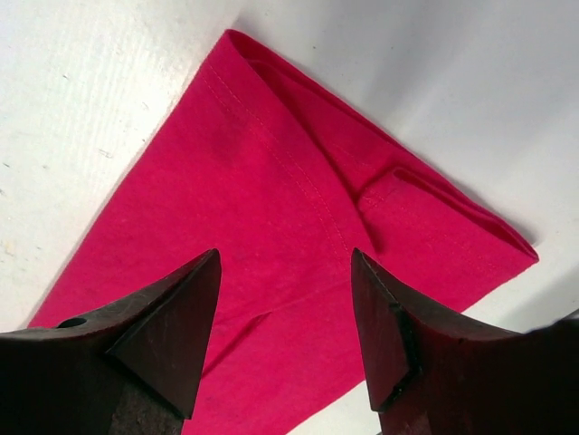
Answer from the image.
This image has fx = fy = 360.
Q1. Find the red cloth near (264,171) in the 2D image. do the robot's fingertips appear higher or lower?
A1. Lower.

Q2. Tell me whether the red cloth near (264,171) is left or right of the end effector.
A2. Left.

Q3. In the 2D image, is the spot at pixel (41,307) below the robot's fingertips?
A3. Yes.

